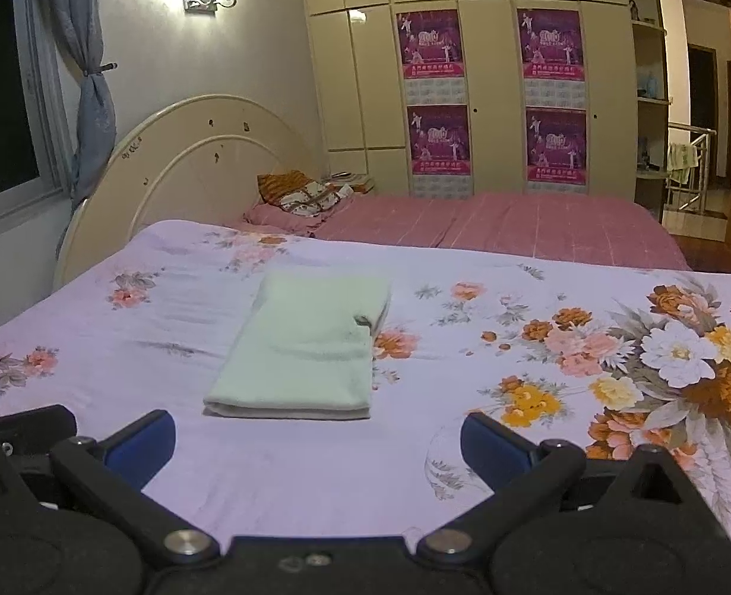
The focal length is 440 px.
Estimate the distance from the camera to the headboard located at 189,169. Give it in metres.
roughly 1.66 m
If I'm looking through this camera, how far away is the tied grey curtain located at 88,86 (metres)?
roughly 1.11 m
From where this photo was taken, how far away is the sheet located at 509,353 (metres)?
roughly 0.53 m
Is distance camera to the point at 389,232 smaller than 3 m?
yes
